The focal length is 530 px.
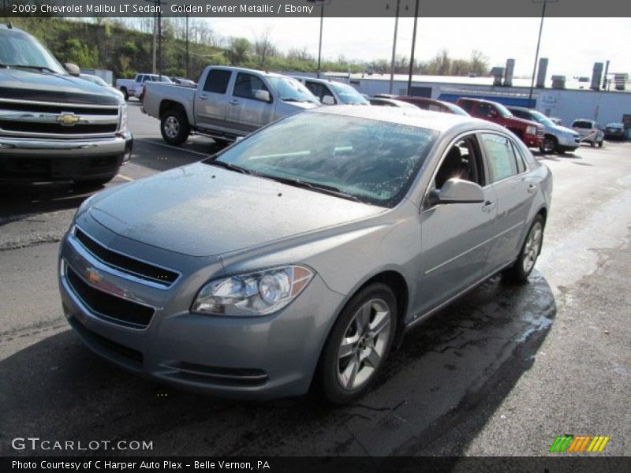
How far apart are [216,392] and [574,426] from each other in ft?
6.76

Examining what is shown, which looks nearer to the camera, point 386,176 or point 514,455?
point 514,455

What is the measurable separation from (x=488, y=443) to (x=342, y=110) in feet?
9.20

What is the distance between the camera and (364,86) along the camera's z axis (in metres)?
57.3

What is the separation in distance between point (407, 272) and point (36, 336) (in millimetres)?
2387

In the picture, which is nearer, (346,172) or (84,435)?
(84,435)

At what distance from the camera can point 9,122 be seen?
552 cm

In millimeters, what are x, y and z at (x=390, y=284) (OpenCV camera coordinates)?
(449, 284, 3172)

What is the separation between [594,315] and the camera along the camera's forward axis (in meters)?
4.79

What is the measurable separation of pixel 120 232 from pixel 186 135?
10676 mm

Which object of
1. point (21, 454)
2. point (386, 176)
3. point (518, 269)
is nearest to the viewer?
point (21, 454)

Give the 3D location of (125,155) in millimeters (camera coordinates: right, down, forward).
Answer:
(-2438, -1039, 6844)

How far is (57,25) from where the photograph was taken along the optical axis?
194 feet

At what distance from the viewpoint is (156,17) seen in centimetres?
4650

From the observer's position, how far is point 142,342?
98.0 inches

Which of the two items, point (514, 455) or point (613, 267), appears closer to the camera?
point (514, 455)

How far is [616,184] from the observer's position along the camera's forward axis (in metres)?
14.4

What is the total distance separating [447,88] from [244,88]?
44.0 metres

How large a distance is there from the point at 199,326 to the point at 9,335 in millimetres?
1734

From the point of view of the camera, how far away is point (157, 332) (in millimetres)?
2451

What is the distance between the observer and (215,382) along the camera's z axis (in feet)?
8.17

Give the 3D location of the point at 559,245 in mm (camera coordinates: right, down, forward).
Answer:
(3291, 122, 7180)

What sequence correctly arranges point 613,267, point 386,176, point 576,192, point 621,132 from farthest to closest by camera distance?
1. point 621,132
2. point 576,192
3. point 613,267
4. point 386,176
